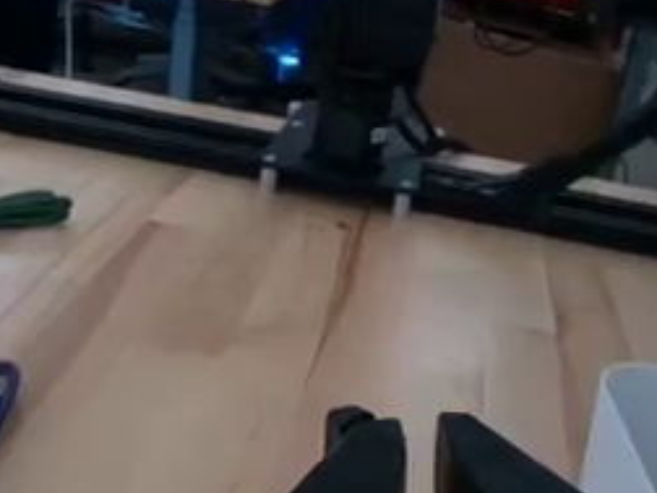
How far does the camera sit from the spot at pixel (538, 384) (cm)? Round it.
Maybe 46 cm.
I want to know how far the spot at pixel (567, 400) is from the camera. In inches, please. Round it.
18 in from the camera.
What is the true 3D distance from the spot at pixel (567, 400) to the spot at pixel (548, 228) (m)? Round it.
~0.25 m
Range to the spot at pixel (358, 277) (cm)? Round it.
55 cm or so.
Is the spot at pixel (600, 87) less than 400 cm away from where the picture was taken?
yes
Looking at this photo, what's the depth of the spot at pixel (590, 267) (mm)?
It's roughly 631 mm from the lens.
